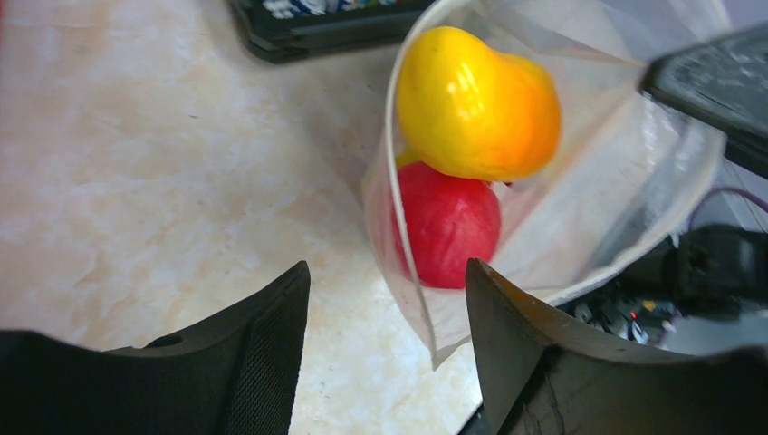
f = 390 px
Horizontal side of the fingertips where the toy food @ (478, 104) appears: right
Compared with the red fruit @ (449, 203), the jaws are further to the left in the image.
For the red fruit @ (449, 203) versus the toy food in the camera frame, the vertical direction is down.
